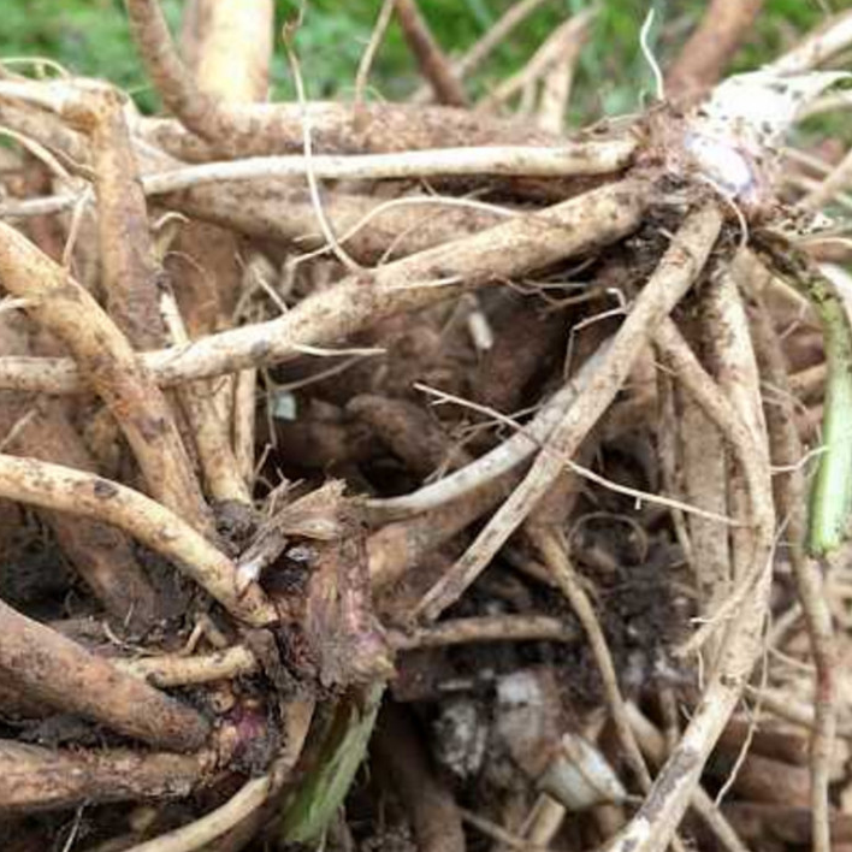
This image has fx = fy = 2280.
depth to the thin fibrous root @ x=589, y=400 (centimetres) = 54.1
